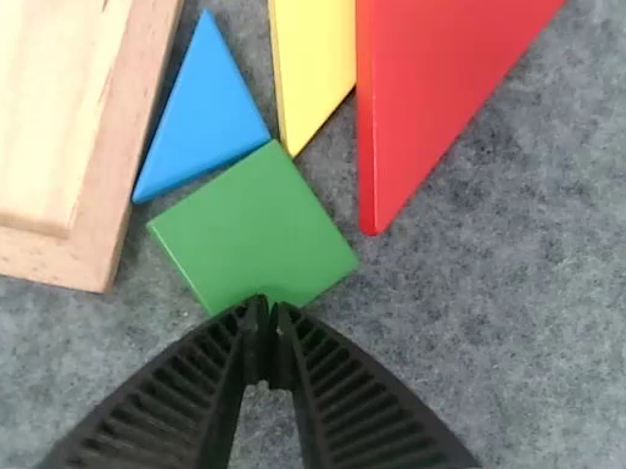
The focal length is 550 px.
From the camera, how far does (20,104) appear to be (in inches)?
4.78

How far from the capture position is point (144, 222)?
13.0cm

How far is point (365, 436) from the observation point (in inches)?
3.54

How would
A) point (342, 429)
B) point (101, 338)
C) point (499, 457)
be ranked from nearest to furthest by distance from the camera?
point (342, 429)
point (101, 338)
point (499, 457)

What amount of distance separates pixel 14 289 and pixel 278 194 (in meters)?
0.063

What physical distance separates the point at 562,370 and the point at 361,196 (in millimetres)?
74

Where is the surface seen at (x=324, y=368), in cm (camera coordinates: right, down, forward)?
(0.2, 2.5, 10.6)

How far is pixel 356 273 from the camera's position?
5.55 inches

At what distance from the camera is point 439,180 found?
0.147m

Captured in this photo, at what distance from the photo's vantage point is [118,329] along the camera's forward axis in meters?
0.128

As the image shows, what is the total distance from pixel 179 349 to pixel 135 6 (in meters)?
0.080

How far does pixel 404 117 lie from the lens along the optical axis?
130mm

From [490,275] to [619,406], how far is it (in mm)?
53

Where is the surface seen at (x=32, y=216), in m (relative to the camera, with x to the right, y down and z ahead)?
(-0.062, -0.004, 0.121)

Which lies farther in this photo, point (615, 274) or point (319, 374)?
point (615, 274)

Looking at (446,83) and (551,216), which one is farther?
(551,216)

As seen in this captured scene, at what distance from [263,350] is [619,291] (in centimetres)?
10.5

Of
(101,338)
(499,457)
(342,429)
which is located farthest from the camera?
(499,457)

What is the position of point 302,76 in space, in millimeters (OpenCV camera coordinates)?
(-2, -38, 130)

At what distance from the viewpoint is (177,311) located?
131 millimetres

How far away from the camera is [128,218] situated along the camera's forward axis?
0.422 feet

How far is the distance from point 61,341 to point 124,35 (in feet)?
0.236
